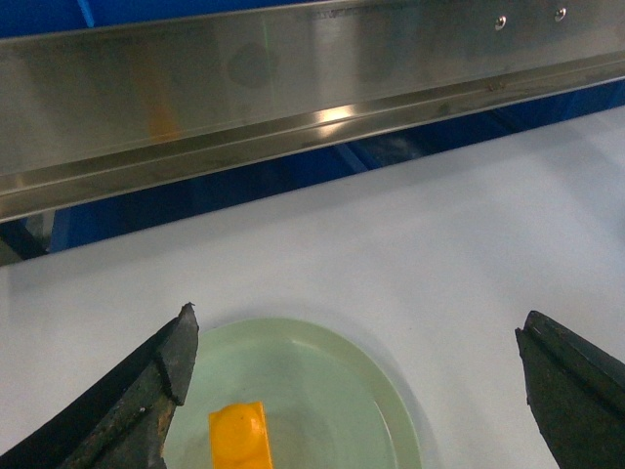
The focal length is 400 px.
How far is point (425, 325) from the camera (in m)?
0.301
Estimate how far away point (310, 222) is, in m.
0.355
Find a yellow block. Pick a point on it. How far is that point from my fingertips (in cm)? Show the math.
Where the fingertips would meet: at (356, 331), depth ~ 10.0 cm
Yellow block: at (239, 435), depth ~ 19.1 cm
Forward = object depth - fingertip depth = 19.1 - 10.0 = 9.1 cm
Right of the fingertips ~ -4.9 cm
Down from the fingertips ~ 7.2 cm
Straight-line distance = sqrt(forward**2 + right**2 + down**2) = sqrt(9.1**2 + (-4.9)**2 + 7.2**2) = 12.6 cm
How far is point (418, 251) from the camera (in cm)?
34.3
